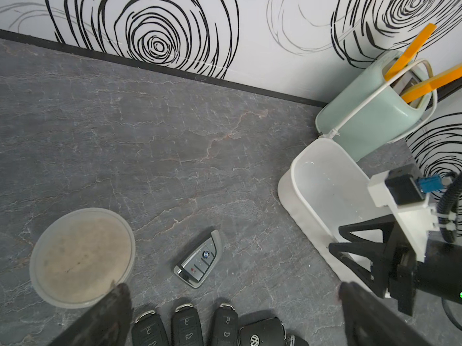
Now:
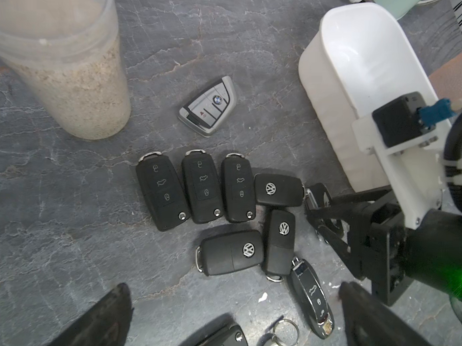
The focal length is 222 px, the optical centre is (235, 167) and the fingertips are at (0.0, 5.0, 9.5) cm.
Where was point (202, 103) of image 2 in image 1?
[193, 260]
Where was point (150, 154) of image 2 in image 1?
[145, 315]
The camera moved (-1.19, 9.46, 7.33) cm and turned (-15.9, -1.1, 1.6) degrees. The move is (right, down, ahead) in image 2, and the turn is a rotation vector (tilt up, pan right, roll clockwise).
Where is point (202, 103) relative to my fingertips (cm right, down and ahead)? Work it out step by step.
In image 1: (193, 260)
Lens distortion: small, but non-square pixels can throw off triangulation
Depth by eye ≈ 23.7 cm
Right of the camera ≈ -3.5 cm
Down from the camera ≈ -6.3 cm
From the fingertips = (right, down, depth) − fingertips = (-3.5, -6.3, 23.7) − (0.0, 5.0, 9.5) = (-3.5, -11.3, 14.2) cm
Between the fingers? no
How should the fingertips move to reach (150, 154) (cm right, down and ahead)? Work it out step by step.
In image 1: (145, 315)
Lens distortion: small, but non-square pixels can throw off triangulation
Depth by eye ≈ 21.1 cm
Right of the camera = (x − centre x) × depth ÷ focal length = (150 − 235) × 21.1 ÷ 222 = -8.1 cm
Down from the camera = (y − centre y) × depth ÷ focal length = (154 − 167) × 21.1 ÷ 222 = -1.2 cm
From the fingertips = (right, down, depth) − fingertips = (-8.1, -1.2, 21.1) − (0.0, 5.0, 9.5) = (-8.1, -6.2, 11.6) cm
Between the fingers? no
